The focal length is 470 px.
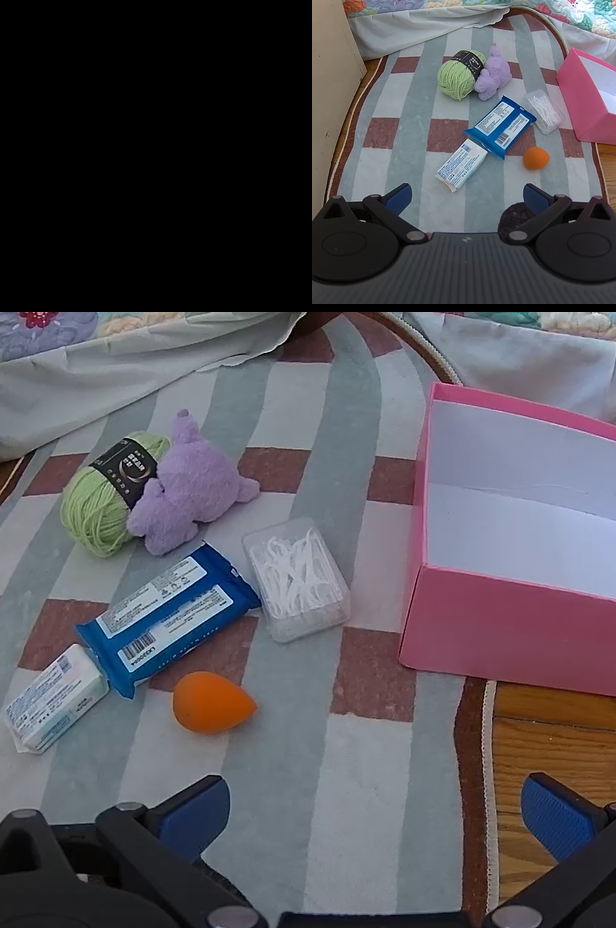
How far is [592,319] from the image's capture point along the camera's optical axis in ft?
0.98

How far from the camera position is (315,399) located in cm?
49.4

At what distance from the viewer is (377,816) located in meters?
0.27

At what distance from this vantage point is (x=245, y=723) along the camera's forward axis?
0.31 metres

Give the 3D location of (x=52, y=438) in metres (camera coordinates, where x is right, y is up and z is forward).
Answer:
(-0.331, 0.235, 0.516)

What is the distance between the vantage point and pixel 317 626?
0.34m

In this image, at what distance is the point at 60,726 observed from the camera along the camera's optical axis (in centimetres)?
30.9

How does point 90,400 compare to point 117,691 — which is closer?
point 117,691

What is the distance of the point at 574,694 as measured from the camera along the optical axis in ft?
1.01

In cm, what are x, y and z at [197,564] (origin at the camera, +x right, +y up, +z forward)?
(-8.6, 4.4, 36.8)

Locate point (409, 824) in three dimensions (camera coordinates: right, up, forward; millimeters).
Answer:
(60, -124, 268)

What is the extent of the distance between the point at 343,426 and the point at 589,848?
485 mm

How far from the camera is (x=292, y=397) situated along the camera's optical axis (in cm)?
49.7

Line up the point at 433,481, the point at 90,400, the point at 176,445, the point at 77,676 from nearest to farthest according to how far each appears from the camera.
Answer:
the point at 77,676, the point at 176,445, the point at 433,481, the point at 90,400

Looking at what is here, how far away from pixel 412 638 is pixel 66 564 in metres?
0.32

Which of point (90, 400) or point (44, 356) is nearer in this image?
point (44, 356)

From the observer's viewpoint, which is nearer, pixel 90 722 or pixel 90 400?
pixel 90 722

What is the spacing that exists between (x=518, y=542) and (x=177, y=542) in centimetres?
29.3

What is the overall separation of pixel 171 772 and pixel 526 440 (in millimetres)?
380

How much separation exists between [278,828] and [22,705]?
0.21 meters

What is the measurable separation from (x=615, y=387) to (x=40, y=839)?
1.640 feet

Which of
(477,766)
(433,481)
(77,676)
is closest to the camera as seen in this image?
(477,766)

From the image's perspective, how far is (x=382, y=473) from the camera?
1.450 feet
